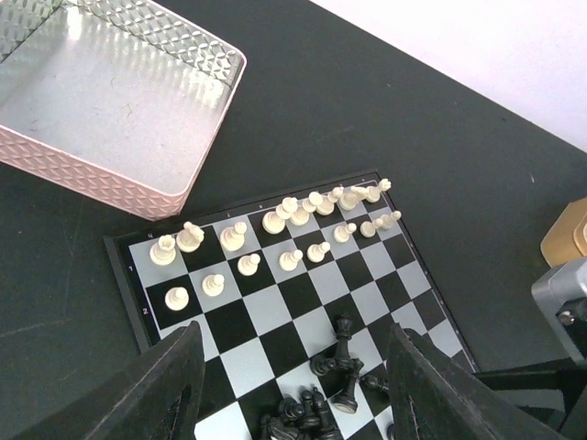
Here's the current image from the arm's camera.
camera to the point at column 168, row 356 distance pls 0.073 m or so.
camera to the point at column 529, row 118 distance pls 0.683 m or so.
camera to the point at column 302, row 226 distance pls 0.325 m or so.
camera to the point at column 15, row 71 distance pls 0.285 m or so.
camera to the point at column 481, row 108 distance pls 0.595 m or so.
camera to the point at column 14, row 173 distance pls 0.258 m or so.
